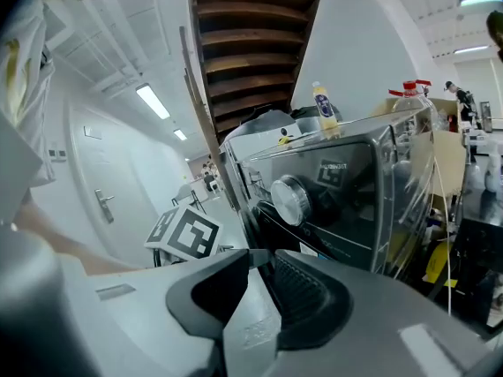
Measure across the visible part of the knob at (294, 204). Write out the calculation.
Physical size: about 5.6 cm
Opposite edges: (278, 179), (305, 221)
Size in the image = sqrt((305 - 278)^2 + (221 - 179)^2) = 50 px
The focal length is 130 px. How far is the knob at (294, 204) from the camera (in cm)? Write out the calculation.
Distance = focal length * physical size / size in the image = 130 * 5.6 / 50 = 14.6 cm
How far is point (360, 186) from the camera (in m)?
0.08
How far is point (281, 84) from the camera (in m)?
1.44
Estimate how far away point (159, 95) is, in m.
1.75
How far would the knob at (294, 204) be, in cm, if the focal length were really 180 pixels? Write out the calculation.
Distance = focal length * physical size / size in the image = 180 * 5.6 / 50 = 20.2 cm
